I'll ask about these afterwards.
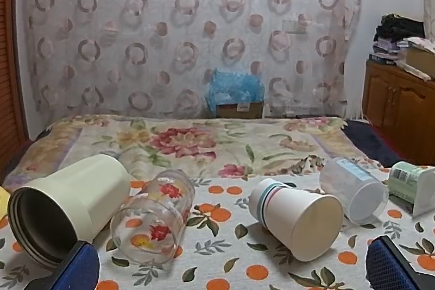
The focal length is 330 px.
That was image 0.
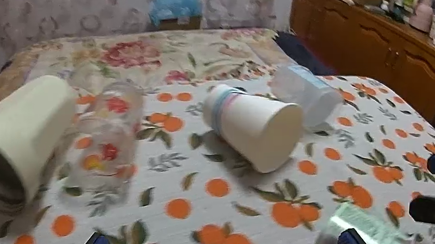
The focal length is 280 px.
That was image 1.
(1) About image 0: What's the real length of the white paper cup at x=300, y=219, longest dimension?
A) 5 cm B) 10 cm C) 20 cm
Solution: B
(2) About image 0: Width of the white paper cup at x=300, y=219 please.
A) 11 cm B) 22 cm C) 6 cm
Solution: C
